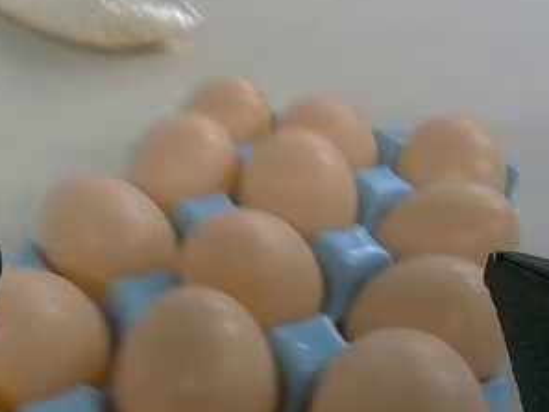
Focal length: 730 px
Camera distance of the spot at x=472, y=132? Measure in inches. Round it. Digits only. 11
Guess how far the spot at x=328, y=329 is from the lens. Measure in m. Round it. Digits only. 0.21
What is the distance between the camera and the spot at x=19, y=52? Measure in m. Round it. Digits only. 0.45
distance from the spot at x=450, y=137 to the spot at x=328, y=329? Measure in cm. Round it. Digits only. 11
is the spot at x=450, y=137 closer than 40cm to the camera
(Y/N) Y.
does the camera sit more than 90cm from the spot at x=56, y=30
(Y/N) N.
